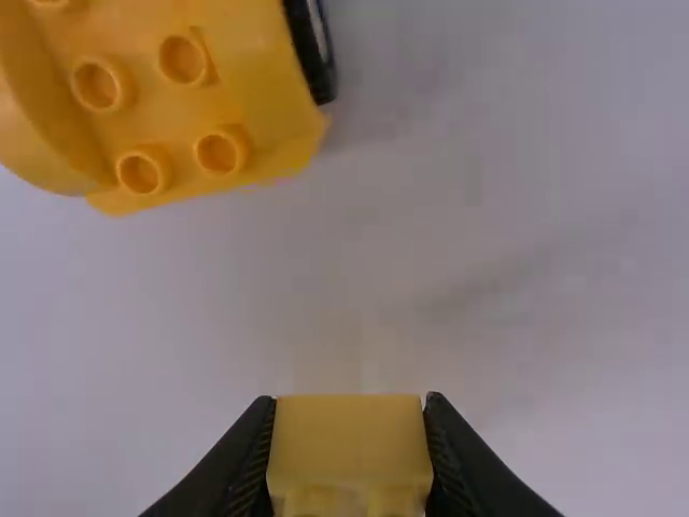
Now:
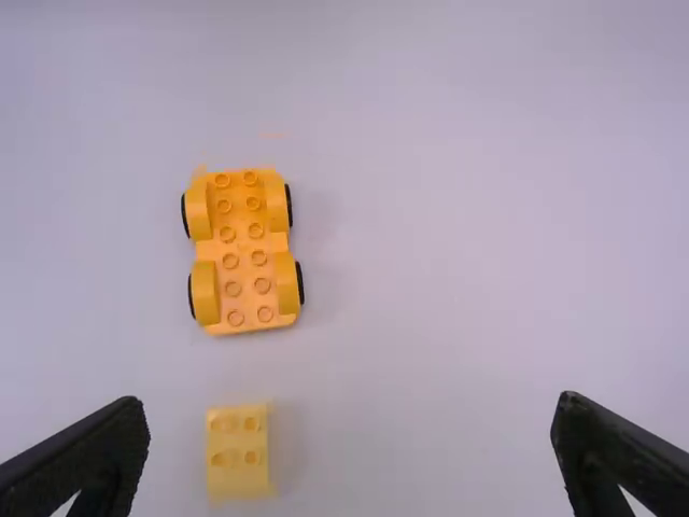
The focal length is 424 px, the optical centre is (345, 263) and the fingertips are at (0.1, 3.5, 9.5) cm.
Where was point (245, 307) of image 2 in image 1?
[163, 137]
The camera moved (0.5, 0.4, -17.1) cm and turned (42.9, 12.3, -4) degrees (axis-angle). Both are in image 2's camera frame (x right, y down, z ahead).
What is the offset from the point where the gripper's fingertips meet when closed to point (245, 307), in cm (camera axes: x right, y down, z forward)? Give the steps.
Match in image 1: (163, 137)
Lens distortion: small
Without the rotation = (163, 137) rotated by (-42.9, -12.3, 4) degrees = (22, 460)
Disparity in x = 22 - 245 = -223 px
Pixels from centre = 22 - 345 = -323 px
Depth = (focal length × move right - pixels from centre × move ahead) / disparity = (424 × 0.5 - (-323) × (-17.1)) / (-223) = (212 - 5523.3) / (-223) = -5311.3 / (-223) = 23.8 cm
Right of the camera = (x - centre x) × depth / focal length = (245 - 345) × 23.8 / 424 = -5.6 cm
Down from the camera = (y - centre y) × depth / focal length = (307 - 263) × 23.8 / 424 = 2.5 cm
Offset = (right, down, depth) - fingertips = (-5.6, 2.5, 23.8) - (0.1, 3.5, 9.5) = (-5.7, -1.0, 14.3) cm
Between the fingers? no
